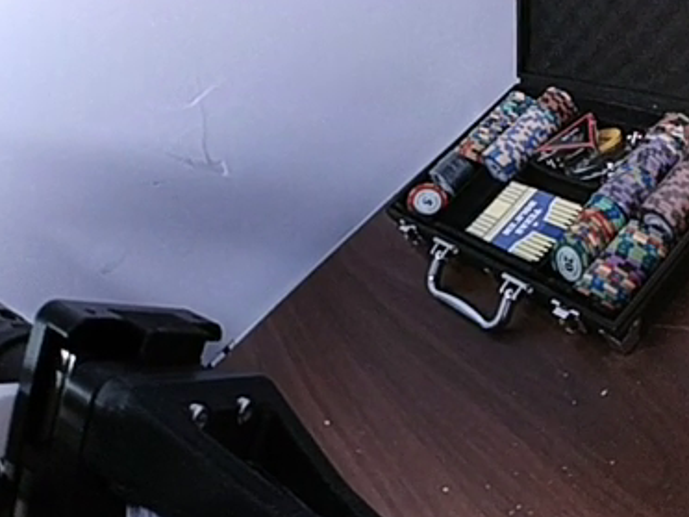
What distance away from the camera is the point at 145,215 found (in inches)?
26.28

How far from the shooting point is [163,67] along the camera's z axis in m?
0.617

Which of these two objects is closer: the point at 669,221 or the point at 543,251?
the point at 669,221

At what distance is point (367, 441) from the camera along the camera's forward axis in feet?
1.564

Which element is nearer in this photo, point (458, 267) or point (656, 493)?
point (656, 493)

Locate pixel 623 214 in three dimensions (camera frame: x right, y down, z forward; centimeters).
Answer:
(20.1, -3.5, 42.6)

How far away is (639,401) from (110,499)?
0.336 metres

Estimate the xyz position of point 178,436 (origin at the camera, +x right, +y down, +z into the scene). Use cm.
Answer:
(-3.5, 3.6, 12.4)

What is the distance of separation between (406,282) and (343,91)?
0.251 meters

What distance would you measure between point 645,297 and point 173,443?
13.65 inches

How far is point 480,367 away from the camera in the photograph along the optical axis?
1.511 ft

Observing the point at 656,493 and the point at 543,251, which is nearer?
the point at 656,493

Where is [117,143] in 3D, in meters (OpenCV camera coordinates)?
(-0.238, -0.123, 0.627)

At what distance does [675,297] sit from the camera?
39.4 centimetres

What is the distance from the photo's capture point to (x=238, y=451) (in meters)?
0.157

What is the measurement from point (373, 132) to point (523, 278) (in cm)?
34.1

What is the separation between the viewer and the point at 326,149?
2.364 feet

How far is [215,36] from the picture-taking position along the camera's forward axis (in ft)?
2.051

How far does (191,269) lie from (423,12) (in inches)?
15.78

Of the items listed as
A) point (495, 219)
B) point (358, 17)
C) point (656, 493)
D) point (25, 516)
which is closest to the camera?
point (25, 516)

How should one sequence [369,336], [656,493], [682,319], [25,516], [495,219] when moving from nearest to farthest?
[25,516] < [656,493] < [682,319] < [495,219] < [369,336]

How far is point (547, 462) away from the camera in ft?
1.224

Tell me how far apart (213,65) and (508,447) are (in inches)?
18.79
